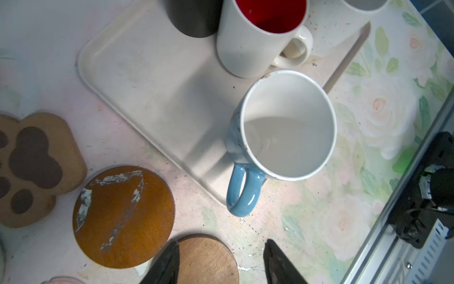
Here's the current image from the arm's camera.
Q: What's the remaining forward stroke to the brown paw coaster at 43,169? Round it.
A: Approximately 4 inches.
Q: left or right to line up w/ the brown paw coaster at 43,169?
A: Left.
